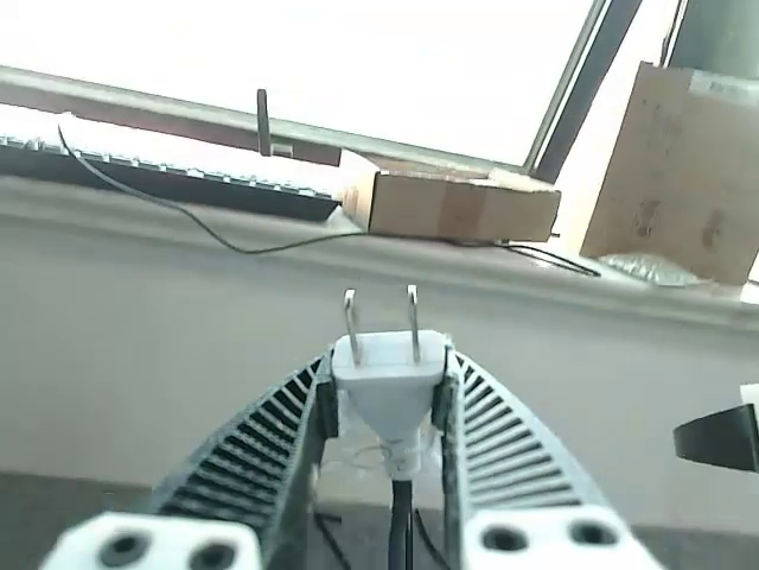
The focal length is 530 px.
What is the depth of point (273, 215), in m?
0.461
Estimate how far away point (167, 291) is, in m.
0.474
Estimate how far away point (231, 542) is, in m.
0.073
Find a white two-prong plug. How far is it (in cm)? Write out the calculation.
Location: (391, 371)
Endpoints: (332, 368), (433, 389)
Span in pixels = √((433 - 332)² + (389 - 368)²) = 103 px
Physical span ≈ 2.5 cm
Depth = focal length · physical span / span in pixels = 530 · 2.5 / 103 = 12.9 cm
